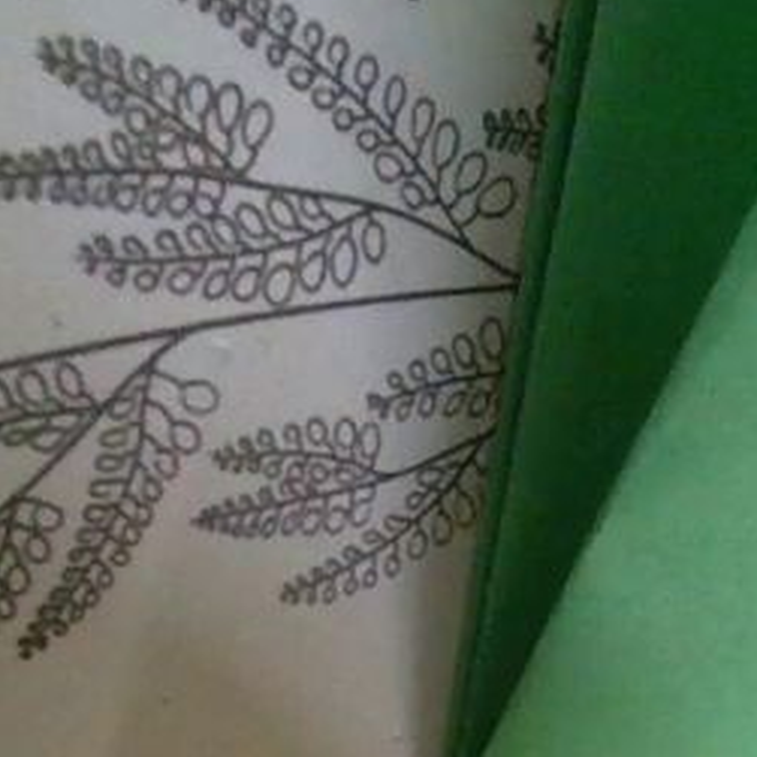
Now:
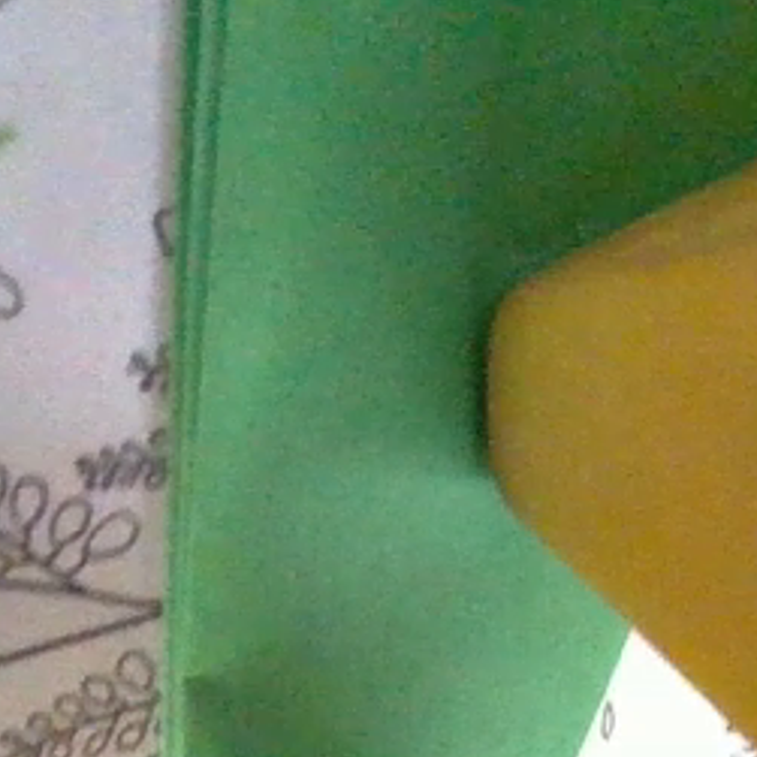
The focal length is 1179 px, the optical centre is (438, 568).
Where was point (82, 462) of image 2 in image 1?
[488, 118]
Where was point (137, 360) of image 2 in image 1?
[540, 31]
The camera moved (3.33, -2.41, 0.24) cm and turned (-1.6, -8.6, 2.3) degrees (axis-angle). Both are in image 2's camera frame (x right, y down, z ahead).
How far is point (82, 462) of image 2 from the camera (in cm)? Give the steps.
In image 1: (488, 118)
Lens distortion: small
With the camera's turn undone = (488, 118) rotated by (1.6, 8.6, -2.3) degrees = (650, 67)
Parallax in x = 650 − 82 = 568 px
Pixels from centre = 650 − 438 = 212 px
Depth = (focal length × move right − pixels from centre × move ahead) ÷ parallax = (1179 × 3.33 − 212 × 0.24) ÷ 568 = (3926.07 − 50.88) ÷ 568 = 3875.19 ÷ 568 = 6.8 cm
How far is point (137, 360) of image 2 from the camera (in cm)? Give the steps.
In image 1: (540, 31)
Lens distortion: small
With the camera's turn undone = (540, 31) rotated by (1.6, 8.6, -2.3) degrees = (701, -30)
Parallax in x = 701 − 137 = 564 px
Pixels from centre = 701 − 438 = 263 px
Depth = (focal length × move right − pixels from centre × move ahead) ÷ parallax = (1179 × 3.33 − 263 × 0.24) ÷ 564 = (3926.07 − 63.12) ÷ 564 = 3862.95 ÷ 564 = 6.8 cm
